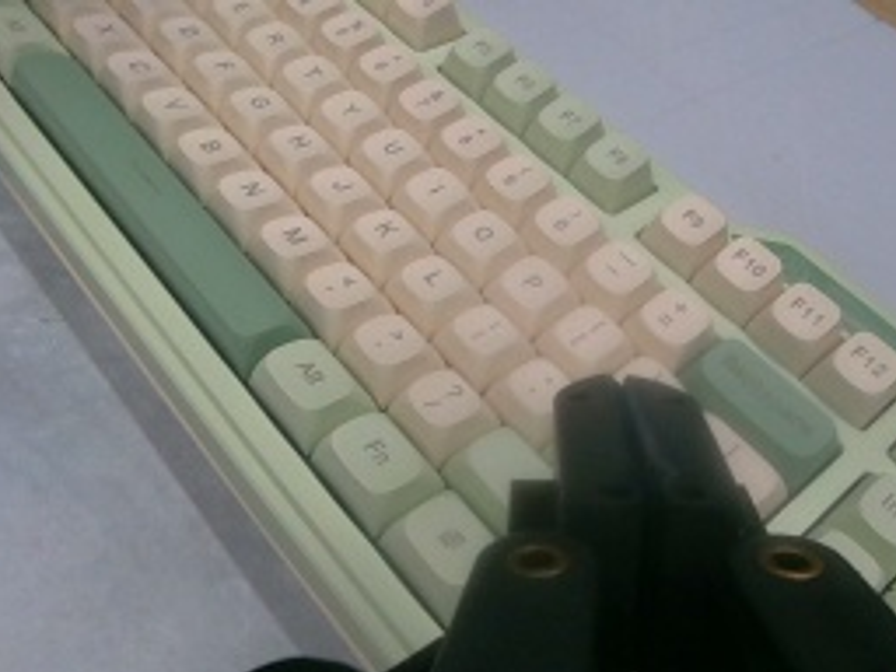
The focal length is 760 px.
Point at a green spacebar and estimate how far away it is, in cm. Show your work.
Position in the image: (239, 309)
Edge pixels: (122, 230), (179, 183)
Apparent size = sqrt((179 - 122)**2 + (230 - 183)**2) = 74 px
Physical size ~ 1.7 cm
Depth = focal length * physical size / apparent size = 760 * 1.7 / 74 = 17.5 cm
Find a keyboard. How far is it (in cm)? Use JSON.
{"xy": [379, 243], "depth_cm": 18.1}
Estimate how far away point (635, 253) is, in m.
0.188
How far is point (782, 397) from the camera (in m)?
0.171
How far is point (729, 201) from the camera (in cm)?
26.9
